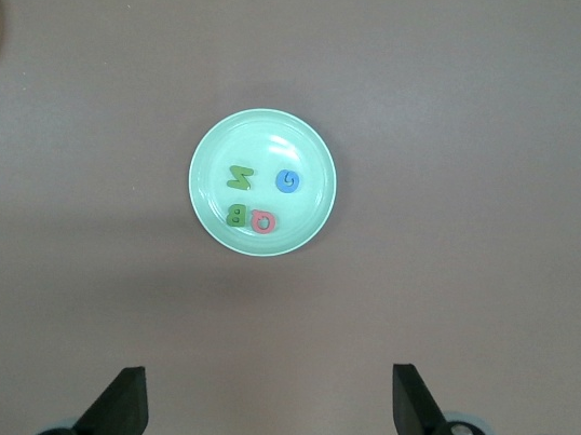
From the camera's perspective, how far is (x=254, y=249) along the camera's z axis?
58.1cm

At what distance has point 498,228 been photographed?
584 millimetres

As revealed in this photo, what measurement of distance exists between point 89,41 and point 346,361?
57.8 cm

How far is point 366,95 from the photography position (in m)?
0.564

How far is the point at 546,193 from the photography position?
57.4cm

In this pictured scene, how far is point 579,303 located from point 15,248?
2.712ft

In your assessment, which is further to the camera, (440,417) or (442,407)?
(442,407)

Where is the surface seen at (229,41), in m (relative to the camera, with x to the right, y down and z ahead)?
(-0.081, -0.235, 0.559)

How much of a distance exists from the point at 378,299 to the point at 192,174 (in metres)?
0.317

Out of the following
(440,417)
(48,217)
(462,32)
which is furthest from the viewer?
(48,217)

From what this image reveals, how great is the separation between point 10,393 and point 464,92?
2.651ft

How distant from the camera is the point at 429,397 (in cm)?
12.1

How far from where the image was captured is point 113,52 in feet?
1.857

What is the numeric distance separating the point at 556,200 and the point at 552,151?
0.224ft

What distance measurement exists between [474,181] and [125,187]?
489 mm

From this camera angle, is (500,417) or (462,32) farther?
(500,417)

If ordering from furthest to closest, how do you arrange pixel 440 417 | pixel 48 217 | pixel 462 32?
pixel 48 217 > pixel 462 32 > pixel 440 417

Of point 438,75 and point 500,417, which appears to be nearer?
point 438,75

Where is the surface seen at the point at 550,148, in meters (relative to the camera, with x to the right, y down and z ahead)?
(0.357, -0.095, 0.565)

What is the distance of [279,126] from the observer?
568 mm

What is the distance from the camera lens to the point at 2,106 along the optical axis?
0.581 metres

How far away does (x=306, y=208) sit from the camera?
58.4 cm

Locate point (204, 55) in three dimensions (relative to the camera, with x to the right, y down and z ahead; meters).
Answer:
(-0.115, -0.218, 0.563)
